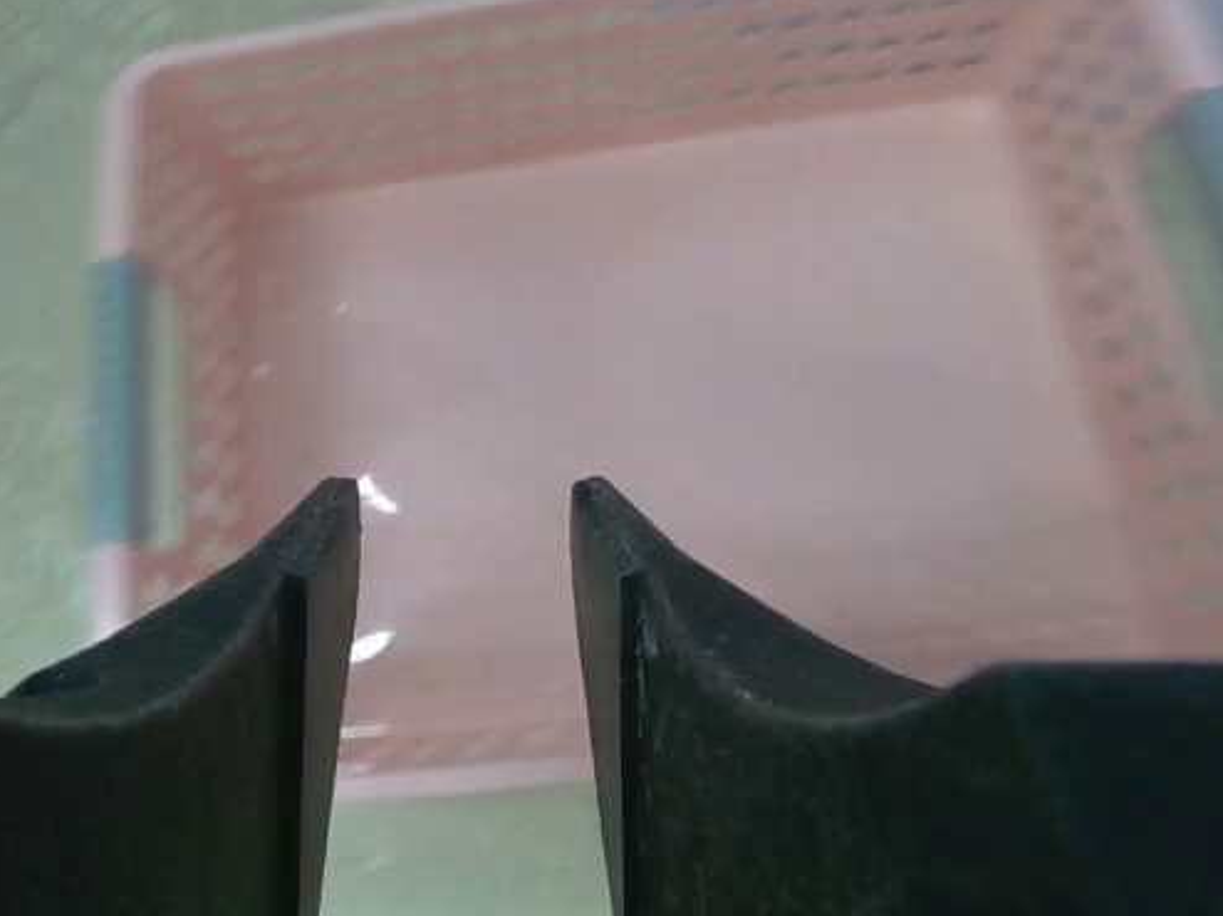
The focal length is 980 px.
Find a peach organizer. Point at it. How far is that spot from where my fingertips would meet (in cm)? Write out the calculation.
Where the fingertips would meet: pixel (464, 497), depth ≈ 15.0 cm
Peach organizer: pixel (766, 238), depth ≈ 33.0 cm
Forward = object depth - fingertip depth = 33.0 - 15.0 = 18.0 cm
Right of the fingertips ≈ 10.1 cm
Down from the fingertips ≈ -6.9 cm
Straight-line distance = √(forward² + right² + down²) = √(18.0² + 10.1² + (-6.9)²) = 21.8 cm
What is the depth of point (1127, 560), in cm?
28.6
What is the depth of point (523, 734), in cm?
29.3
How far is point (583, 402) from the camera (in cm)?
32.3
